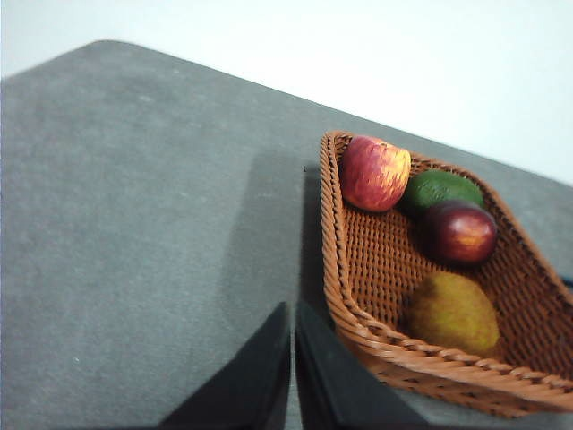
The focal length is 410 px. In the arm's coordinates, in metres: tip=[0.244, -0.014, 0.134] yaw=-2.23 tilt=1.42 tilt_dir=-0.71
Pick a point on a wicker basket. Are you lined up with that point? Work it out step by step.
Wicker basket: at (374, 263)
Spot straight below the gripper: below the picture
Gap right in the picture ≈ 0.102 m
Gap up in the picture ≈ 0.189 m
Picture right, in the arm's axes = (cos(yaw), sin(yaw)) = (cos(-2.23), sin(-2.23)) = (-0.612, -0.790)
Picture up, in the arm's axes = (-sin(yaw), cos(yaw)) = (0.790, -0.612)
Move = gap right × picture right + gap up × picture up = 0.102 × (-0.612, -0.790) + 0.189 × (0.790, -0.612) = (0.087, -0.196) m
Goal = tip + move = (0.244, -0.014) + (0.087, -0.196) = (0.331, -0.210) m
Distance to move = √(0.087² + (-0.196)²) = 0.214 m
Lined up (within 0.02 m)? 0.214 ≥ 0.02, so no
